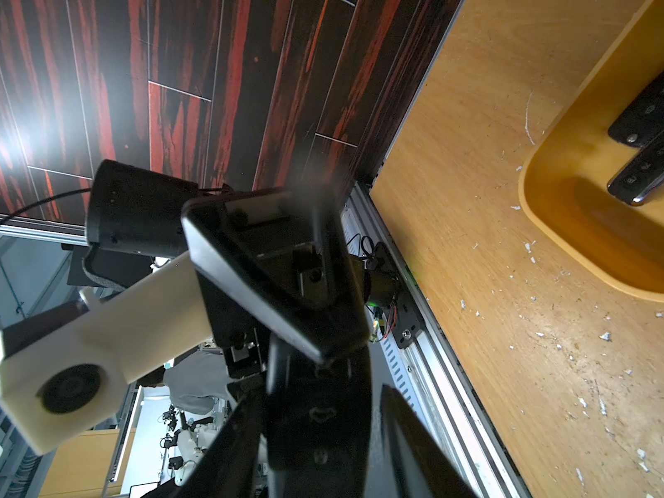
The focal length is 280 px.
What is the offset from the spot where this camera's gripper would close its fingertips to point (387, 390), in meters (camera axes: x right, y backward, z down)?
(0.024, 0.001, -0.006)

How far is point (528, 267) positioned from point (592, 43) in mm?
221

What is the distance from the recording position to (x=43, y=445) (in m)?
0.093

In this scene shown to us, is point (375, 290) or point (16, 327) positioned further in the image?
point (375, 290)

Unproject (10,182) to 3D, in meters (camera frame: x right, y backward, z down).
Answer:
(-0.683, -0.542, -0.131)

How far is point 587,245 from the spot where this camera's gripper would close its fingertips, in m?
0.266

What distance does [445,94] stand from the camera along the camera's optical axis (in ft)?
1.595

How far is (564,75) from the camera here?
1.052 ft

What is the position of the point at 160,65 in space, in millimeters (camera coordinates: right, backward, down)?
(-314, -484, -313)

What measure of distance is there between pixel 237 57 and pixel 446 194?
0.444 metres

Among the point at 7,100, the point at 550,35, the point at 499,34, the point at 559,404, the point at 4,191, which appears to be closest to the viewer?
the point at 559,404

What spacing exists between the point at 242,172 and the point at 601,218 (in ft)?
2.020

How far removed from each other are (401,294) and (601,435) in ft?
0.929

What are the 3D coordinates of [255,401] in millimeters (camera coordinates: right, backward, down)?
(-23, -81, 42)

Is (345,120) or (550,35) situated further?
(345,120)

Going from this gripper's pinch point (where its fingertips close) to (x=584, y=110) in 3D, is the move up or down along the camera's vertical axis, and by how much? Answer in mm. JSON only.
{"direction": "up", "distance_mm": 161}

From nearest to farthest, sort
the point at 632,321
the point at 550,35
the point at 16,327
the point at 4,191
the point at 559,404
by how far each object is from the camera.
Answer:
the point at 16,327 → the point at 632,321 → the point at 559,404 → the point at 550,35 → the point at 4,191

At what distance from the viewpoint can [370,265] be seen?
0.612 meters

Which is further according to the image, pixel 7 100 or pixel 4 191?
pixel 4 191

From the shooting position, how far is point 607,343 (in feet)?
0.867

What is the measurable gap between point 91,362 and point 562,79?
460mm

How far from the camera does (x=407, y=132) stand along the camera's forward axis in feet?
1.873

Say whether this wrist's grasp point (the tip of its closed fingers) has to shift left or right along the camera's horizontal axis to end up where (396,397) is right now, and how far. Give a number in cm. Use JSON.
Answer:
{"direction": "right", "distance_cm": 2.6}

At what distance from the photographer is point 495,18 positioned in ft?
1.356

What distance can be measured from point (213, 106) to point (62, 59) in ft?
0.812

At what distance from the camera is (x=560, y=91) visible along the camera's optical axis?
12.72 inches

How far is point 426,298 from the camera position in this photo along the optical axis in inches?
18.43
